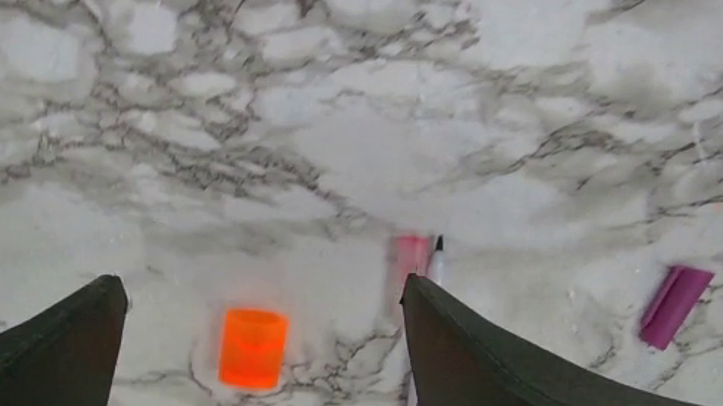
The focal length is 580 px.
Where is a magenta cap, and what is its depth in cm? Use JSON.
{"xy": [685, 285], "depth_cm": 25.9}
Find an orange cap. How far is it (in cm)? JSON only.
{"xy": [254, 332], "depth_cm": 24.7}
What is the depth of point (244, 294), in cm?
25.4
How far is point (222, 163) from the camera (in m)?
0.246
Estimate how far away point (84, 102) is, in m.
0.238
